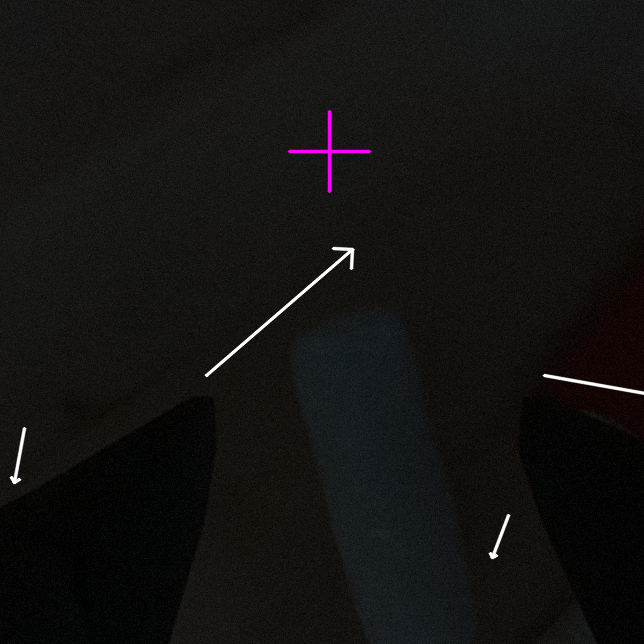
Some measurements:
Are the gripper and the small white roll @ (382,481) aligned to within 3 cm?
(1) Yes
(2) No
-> (1) Yes
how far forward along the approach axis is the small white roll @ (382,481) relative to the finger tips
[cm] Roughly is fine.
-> 1 cm
